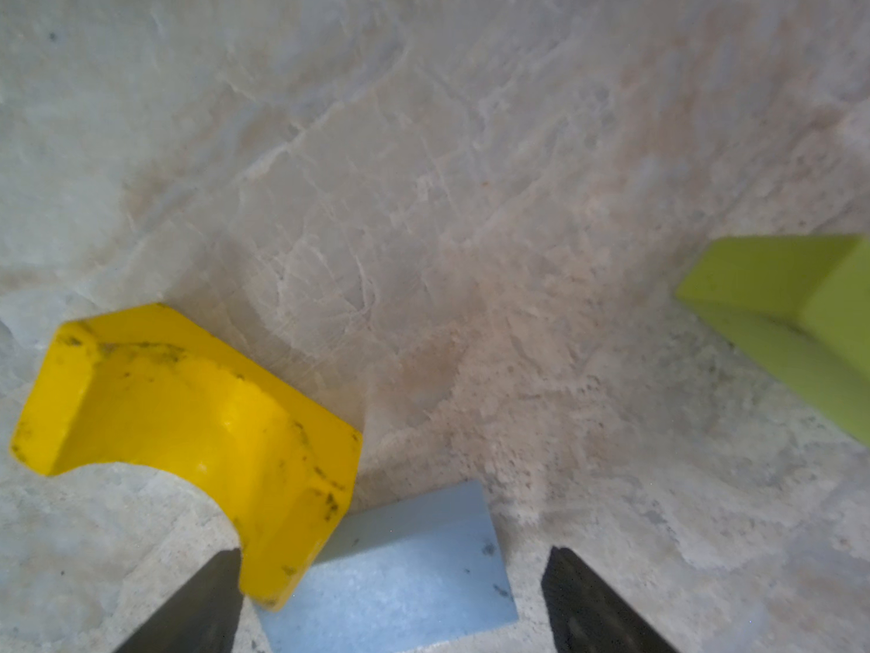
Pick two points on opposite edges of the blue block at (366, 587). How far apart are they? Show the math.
Real span ≈ 6.0 cm
Opposite edges: (259, 619), (500, 549)
Span in the image = √((500 - 259)² + (619 - 549)²) = 251 px
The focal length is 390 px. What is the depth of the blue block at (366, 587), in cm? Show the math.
Distance = focal length × real span / span in the image = 390 × 6.0 / 251 = 9.3 cm
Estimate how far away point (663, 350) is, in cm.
9.3
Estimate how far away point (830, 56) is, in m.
0.079
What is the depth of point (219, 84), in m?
0.084
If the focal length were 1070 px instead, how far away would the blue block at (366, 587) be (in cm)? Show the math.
Distance = focal length × real span / span in the image = 1070 × 6.0 / 251 = 25.6 cm
